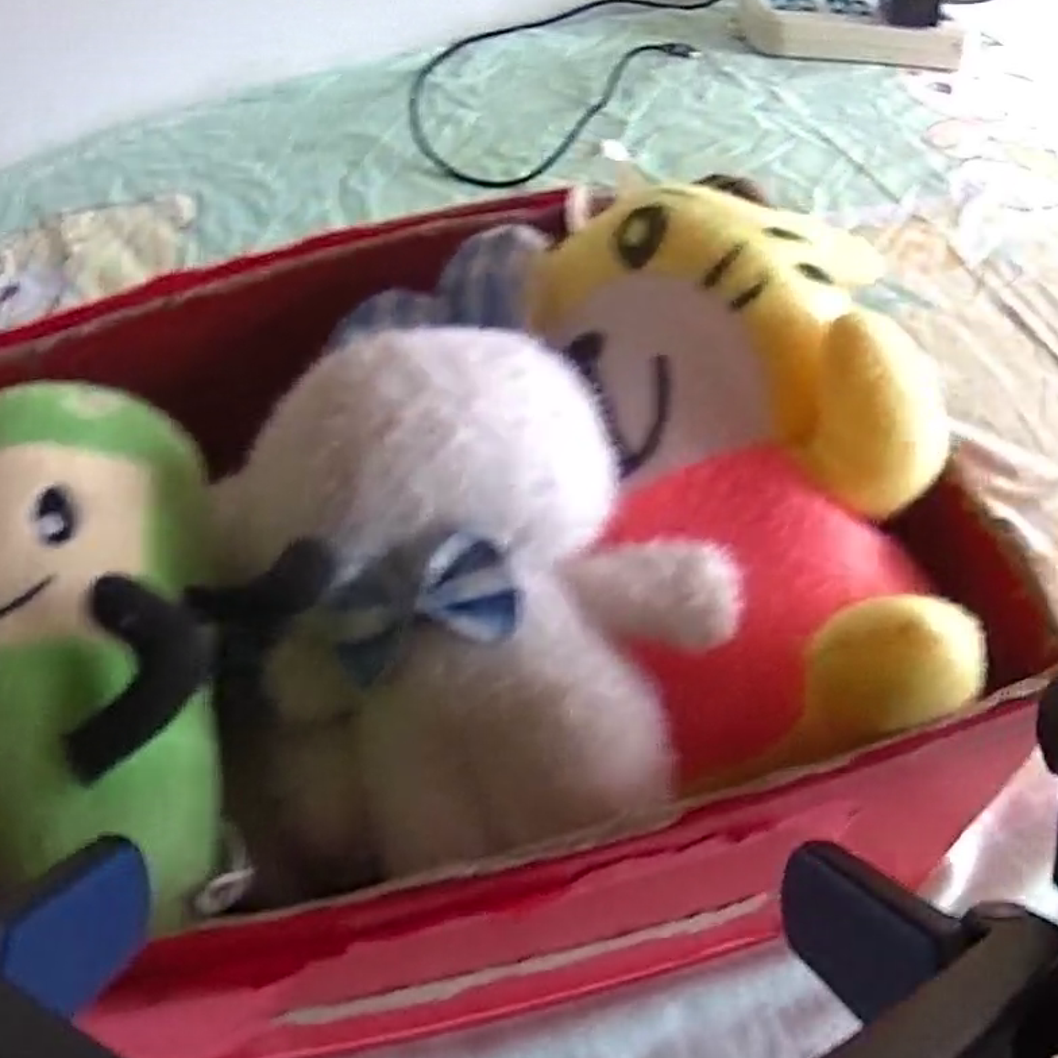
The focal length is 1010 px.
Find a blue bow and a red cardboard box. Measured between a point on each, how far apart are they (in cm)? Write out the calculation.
Blue bow: at (454, 580), depth ≈ 19.5 cm
Red cardboard box: at (416, 958), depth ≈ 19.9 cm
Offset across the image ≈ 7.8 cm
Depth offset = 19.9 - 19.5 = 0.4 cm
Straight-line distance = sqrt(offset across the image^2 + depth offset^2) = sqrt(7.8^2 + 0.4^2) = 7.8 cm
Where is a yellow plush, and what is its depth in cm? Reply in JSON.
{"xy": [776, 416], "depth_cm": 21.9}
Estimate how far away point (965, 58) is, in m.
0.59
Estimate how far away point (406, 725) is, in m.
0.20
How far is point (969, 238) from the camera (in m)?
0.47
